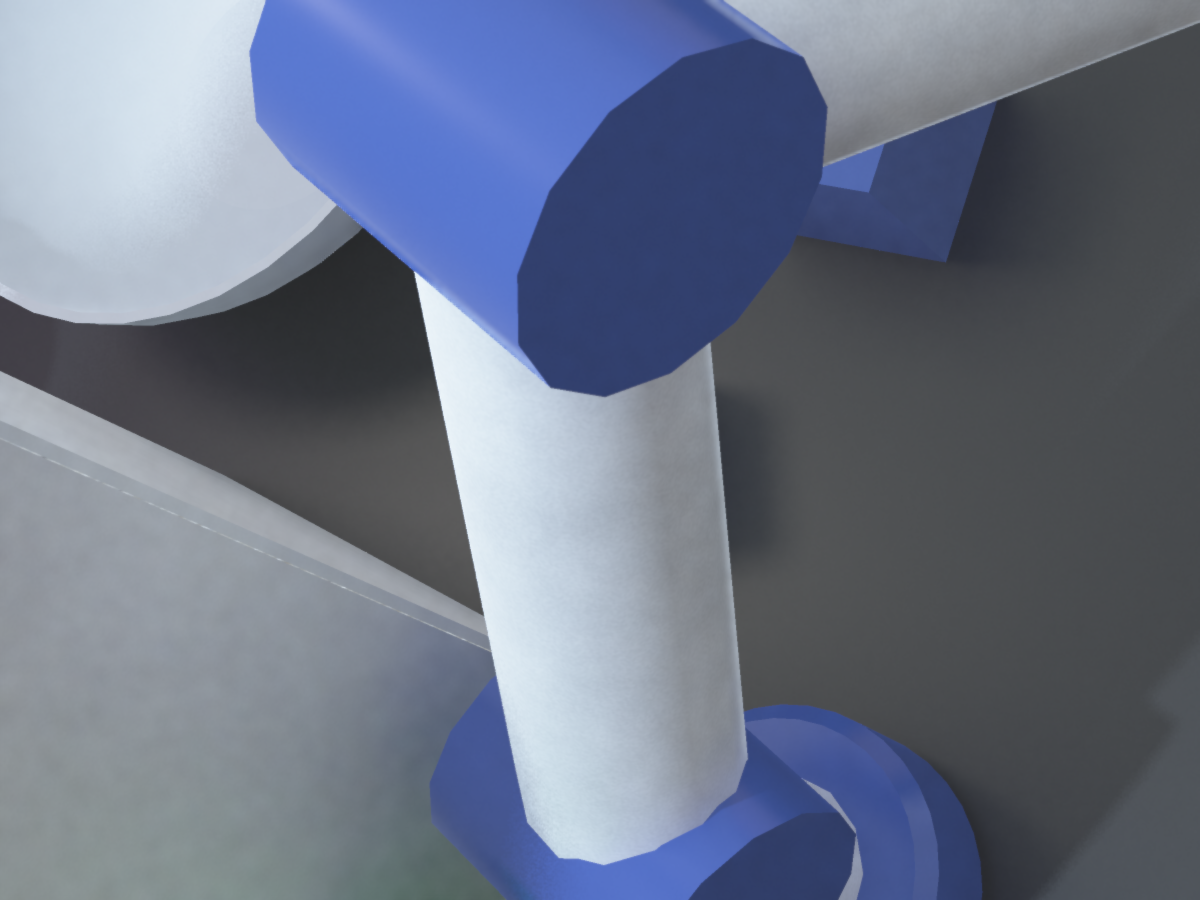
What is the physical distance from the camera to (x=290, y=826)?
59.8 cm

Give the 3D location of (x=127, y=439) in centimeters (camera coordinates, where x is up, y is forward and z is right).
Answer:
(0.3, 69.6, -11.6)

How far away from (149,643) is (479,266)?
6.40 inches

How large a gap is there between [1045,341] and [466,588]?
6.55 inches

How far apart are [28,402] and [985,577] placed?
0.227 meters

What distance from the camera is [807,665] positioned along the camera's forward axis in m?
0.692

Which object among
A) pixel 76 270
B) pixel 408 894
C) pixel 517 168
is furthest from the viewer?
pixel 76 270

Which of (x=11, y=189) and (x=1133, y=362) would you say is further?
(x=11, y=189)

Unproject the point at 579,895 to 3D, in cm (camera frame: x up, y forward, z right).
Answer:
(-8.8, 56.2, -0.4)

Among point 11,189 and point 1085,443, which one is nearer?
point 1085,443

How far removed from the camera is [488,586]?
1.661 ft

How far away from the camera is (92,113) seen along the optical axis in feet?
2.742

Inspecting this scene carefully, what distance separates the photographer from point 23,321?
0.846 metres

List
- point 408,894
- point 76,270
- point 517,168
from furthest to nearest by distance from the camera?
point 76,270 > point 408,894 > point 517,168

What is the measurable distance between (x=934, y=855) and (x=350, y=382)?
23.5 centimetres

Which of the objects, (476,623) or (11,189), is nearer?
(476,623)

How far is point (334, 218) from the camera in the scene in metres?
0.729

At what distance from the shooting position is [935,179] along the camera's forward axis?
2.269ft

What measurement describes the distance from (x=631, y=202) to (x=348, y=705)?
218 mm

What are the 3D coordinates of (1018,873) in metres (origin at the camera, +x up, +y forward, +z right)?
(-0.097, 0.652, 0.096)

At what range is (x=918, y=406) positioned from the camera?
2.290 ft

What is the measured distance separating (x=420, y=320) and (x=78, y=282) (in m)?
0.098

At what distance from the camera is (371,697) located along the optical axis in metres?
0.603
